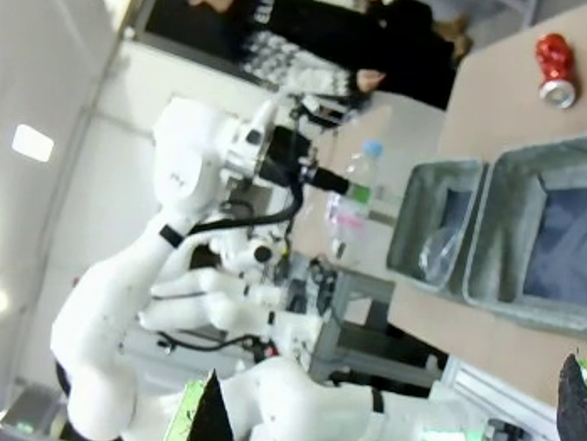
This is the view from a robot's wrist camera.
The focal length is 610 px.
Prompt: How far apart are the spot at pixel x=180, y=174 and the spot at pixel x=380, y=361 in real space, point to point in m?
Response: 1.40 m.

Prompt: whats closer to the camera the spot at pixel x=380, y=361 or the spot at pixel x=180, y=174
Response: The spot at pixel x=180, y=174.

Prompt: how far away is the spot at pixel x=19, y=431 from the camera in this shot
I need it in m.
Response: 4.52 m.

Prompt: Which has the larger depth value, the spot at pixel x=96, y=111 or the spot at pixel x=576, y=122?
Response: The spot at pixel x=96, y=111.

